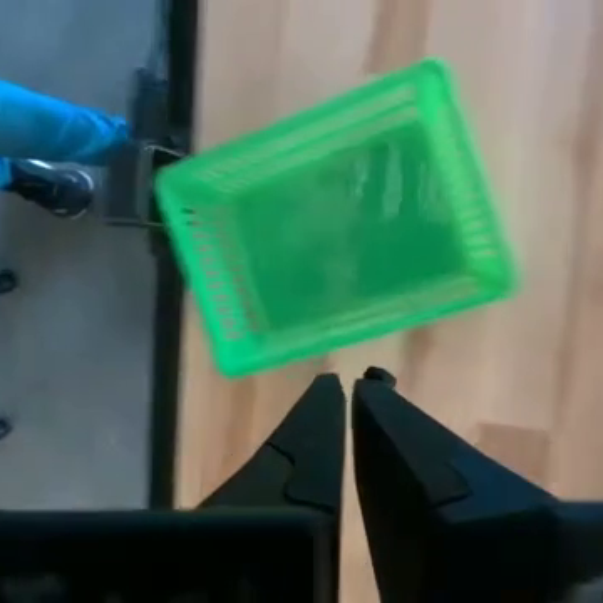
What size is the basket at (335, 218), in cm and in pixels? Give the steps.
Actual size ≈ 15.5 cm
Edge pixels: (183, 273), (483, 172)
Apparent size = √((483 - 183)² + (273 - 172)²) = 317 px
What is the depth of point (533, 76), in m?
0.28
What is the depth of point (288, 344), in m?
0.29
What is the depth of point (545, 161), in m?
0.28
